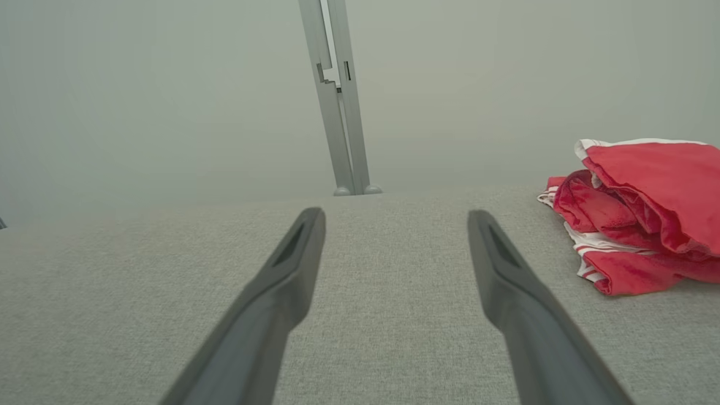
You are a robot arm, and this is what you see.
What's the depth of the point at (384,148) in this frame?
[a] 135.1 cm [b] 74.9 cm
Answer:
[b] 74.9 cm
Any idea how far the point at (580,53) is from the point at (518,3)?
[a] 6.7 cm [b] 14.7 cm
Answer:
[b] 14.7 cm
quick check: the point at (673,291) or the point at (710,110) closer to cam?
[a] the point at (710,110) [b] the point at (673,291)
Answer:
[b] the point at (673,291)
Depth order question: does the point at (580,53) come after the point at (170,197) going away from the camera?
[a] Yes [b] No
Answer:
[b] No
